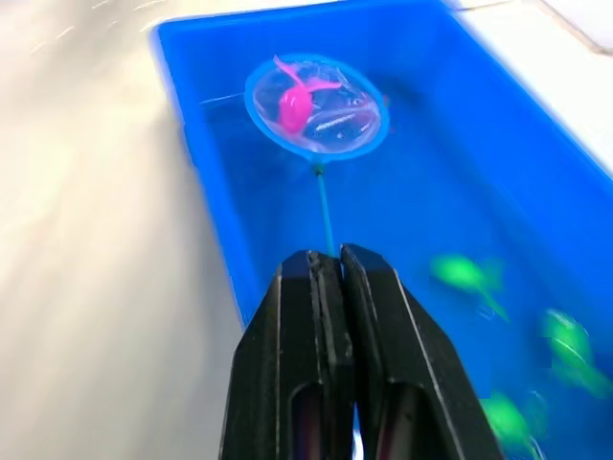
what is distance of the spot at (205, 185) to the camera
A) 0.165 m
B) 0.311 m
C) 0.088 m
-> A
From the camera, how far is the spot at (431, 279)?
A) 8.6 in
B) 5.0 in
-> A
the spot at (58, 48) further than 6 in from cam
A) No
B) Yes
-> B
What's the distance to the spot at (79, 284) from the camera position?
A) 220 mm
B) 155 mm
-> A
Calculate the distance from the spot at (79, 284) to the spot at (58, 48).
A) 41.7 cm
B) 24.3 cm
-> B
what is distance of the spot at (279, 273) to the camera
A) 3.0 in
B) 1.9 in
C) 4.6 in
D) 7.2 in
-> A
